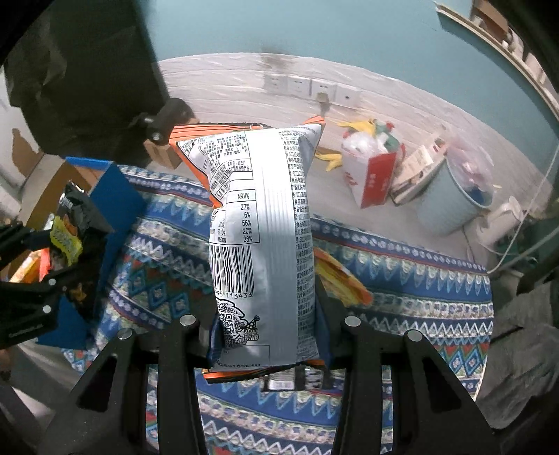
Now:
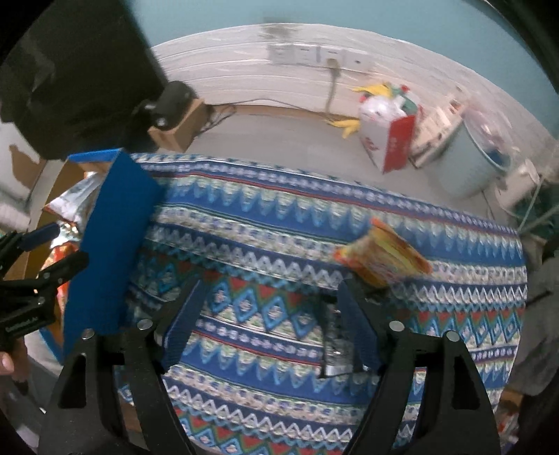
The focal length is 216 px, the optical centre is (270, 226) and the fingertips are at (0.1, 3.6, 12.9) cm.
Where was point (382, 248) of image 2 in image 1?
[324, 277]
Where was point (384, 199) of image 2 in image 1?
[339, 232]
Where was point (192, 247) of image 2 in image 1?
[162, 258]
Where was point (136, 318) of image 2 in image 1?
[108, 314]
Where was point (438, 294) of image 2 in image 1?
[390, 326]
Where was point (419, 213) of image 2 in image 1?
[374, 247]
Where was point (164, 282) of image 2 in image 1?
[135, 285]
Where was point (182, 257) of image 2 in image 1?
[153, 265]
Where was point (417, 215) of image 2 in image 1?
[372, 249]
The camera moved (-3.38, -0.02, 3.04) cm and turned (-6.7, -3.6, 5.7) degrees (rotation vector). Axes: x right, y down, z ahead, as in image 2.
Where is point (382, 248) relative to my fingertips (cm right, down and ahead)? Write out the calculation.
Match in image 1: (324, 277)
Lens distortion: too large to triangulate
Depth ≈ 18.2 cm
Right of the camera ≈ 10.5 cm
Down from the camera ≈ 2.0 cm
From the fingertips = (right, down, depth) − fingertips = (10.5, 2.0, 18.2) − (0.1, 3.6, 12.9) = (10.4, -1.6, 5.3) cm
Is that point where the fingertips would close? no
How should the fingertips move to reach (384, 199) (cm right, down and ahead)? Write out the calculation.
Match in image 1: (339, 232)
Lens distortion: too large to triangulate
Depth ≈ 24.7 cm
Right of the camera ≈ 14.5 cm
Down from the camera ≈ -3.5 cm
From the fingertips = (right, down, depth) − fingertips = (14.5, -3.5, 24.7) − (0.1, 3.6, 12.9) = (14.4, -7.1, 11.8) cm
Is that point where the fingertips would close? no
